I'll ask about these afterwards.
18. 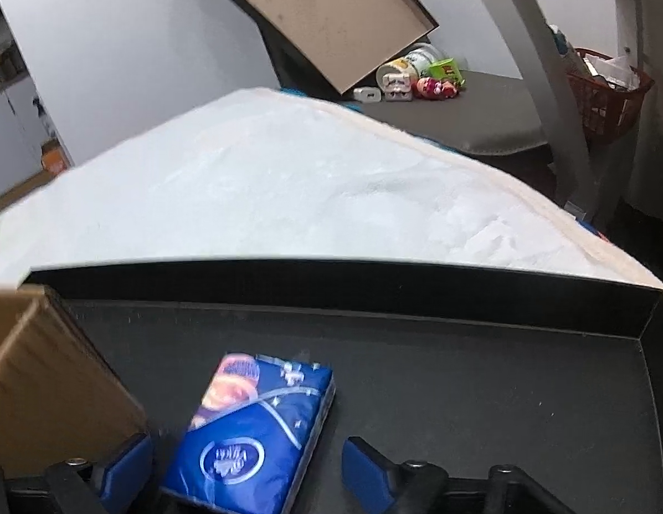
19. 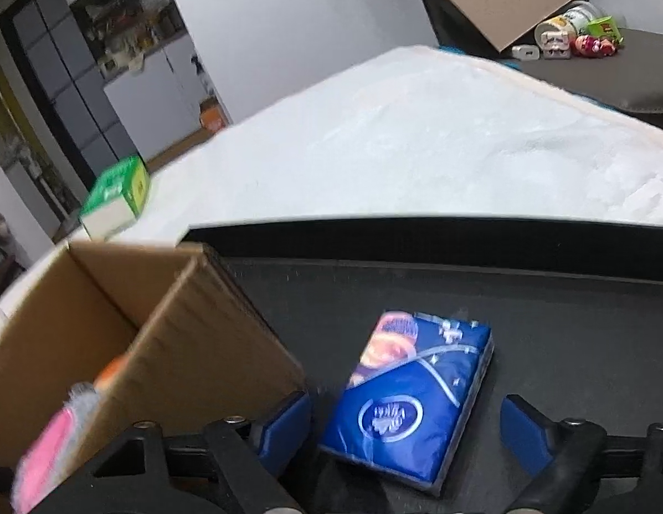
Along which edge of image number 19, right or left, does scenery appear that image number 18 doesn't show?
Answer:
left
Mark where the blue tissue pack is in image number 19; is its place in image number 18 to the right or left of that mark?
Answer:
left
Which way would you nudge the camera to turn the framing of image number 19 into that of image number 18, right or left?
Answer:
right
